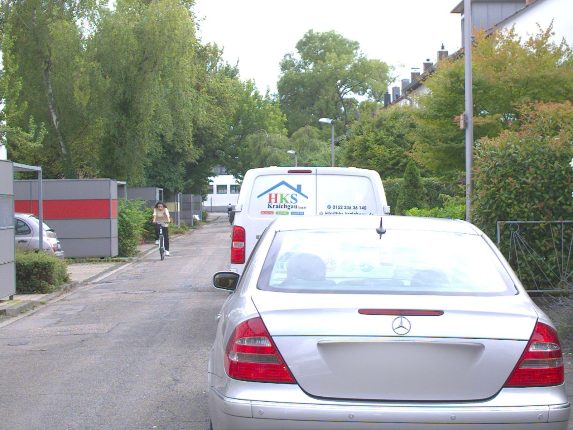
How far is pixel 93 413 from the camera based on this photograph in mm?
8973

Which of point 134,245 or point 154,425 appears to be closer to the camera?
point 154,425

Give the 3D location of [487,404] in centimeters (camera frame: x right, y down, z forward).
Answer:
(90, 84, 546)

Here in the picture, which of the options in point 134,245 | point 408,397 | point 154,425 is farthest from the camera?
point 134,245

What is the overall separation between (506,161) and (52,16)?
38.5 metres

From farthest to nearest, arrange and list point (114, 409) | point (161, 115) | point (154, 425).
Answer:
point (161, 115), point (114, 409), point (154, 425)

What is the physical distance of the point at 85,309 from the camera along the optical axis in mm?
18801

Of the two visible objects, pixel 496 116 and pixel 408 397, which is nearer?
pixel 408 397

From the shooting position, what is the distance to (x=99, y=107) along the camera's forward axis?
172 ft

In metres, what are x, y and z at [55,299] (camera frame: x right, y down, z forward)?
(-3.90, 1.41, 20.71)

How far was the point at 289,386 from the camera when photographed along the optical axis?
17.9 ft

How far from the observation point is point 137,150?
166 ft

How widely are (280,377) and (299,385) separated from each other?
95 millimetres

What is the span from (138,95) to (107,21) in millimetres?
3805

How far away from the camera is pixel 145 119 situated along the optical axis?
5161 centimetres

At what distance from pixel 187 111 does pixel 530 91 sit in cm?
3401

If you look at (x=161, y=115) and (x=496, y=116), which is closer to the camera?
(x=496, y=116)

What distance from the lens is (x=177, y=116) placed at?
50030 millimetres

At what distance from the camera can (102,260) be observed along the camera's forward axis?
3436 centimetres

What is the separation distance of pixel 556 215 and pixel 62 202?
22193 millimetres

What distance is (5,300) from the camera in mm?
18996

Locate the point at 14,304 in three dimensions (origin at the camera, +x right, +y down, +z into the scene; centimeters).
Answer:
(-421, 137, 1902)

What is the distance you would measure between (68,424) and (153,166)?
46.0 m
